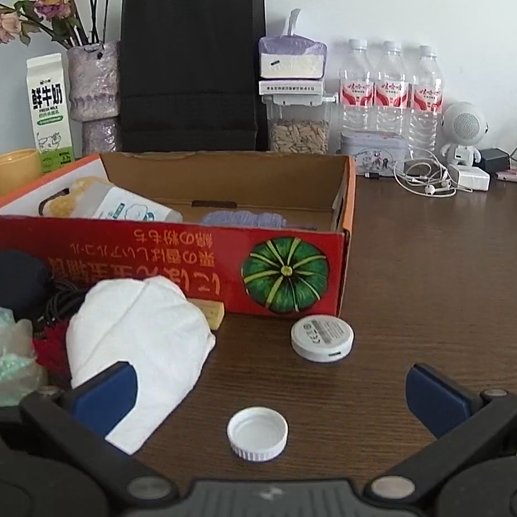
**Question:** What's farther from the viewpoint: the black paper bag or the white cloth?
**Answer:** The black paper bag.

**Question:** Does the white bottle cap at (258, 430) measure less than 56 mm from side to side? Yes or no?
**Answer:** Yes.

**Question:** Measure the straight-line distance from the black paper bag at (189, 63) to the white bottle cap at (258, 430). (in millimetres)
**Answer:** About 623 mm.

**Question:** what depth is the white bottle cap at (258, 430) at
(in millimetres)
**Answer:** About 202 mm.

